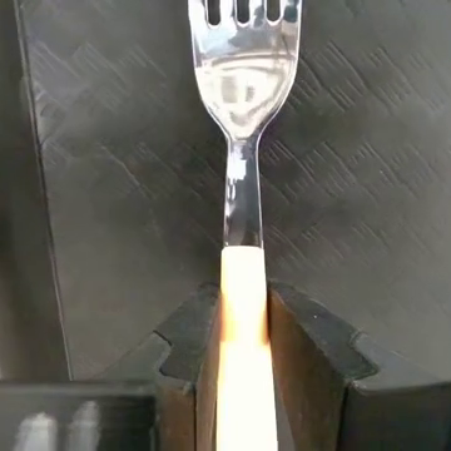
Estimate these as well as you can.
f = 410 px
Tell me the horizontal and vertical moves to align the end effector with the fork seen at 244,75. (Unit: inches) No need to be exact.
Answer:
0 left, 2 up
